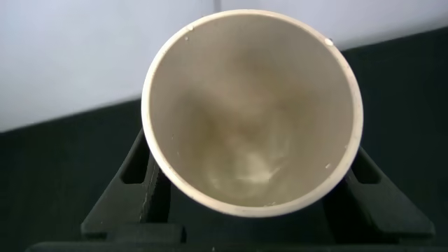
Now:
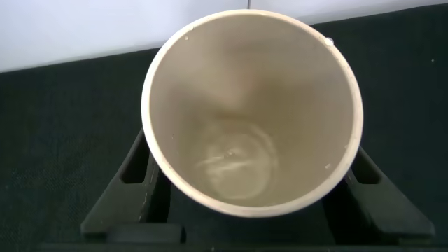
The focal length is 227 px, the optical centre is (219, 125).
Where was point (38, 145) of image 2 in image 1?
[79, 172]
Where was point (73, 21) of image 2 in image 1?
[102, 80]
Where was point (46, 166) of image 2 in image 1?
[85, 187]
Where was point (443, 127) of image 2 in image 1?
[379, 144]
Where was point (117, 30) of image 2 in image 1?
[132, 83]
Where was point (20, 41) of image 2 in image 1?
[66, 97]
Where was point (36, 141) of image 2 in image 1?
[78, 169]
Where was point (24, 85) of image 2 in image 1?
[67, 128]
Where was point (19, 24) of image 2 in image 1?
[66, 86]
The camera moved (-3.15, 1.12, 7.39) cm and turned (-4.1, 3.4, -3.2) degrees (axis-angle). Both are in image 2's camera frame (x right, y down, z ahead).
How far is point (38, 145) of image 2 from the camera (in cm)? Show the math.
In image 1: (79, 172)
Lens distortion: small
With the camera's turn undone = (79, 172) rotated by (4.1, -3.4, 3.2) degrees = (59, 148)
Parallax in x = 59 - 38 = 21 px
Pixels from centre = 59 - 219 = -160 px
Depth = (focal length × move right - pixels from centre × move ahead) / parallax = (227 × (-3.15) - (-160) × 7.39) / 21 = (-715.05 - (-1182.4)) / 21 = 467.35 / 21 = 22.3 cm
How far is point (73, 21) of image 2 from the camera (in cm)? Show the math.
In image 1: (102, 80)
Lens distortion: small
With the camera's turn undone = (102, 80) rotated by (4.1, -3.4, 3.2) degrees = (85, 54)
Parallax in y = 54 - 21 = 33 px
Pixels from centre = 54 - 125 = -71 px
Depth = (focal length × move down - pixels from centre × move ahead) / parallax = (227 × 1.12 - (-71) × 7.39) / 33 = (254.24 - (-524.69)) / 33 = 778.93 / 33 = 23.6 cm
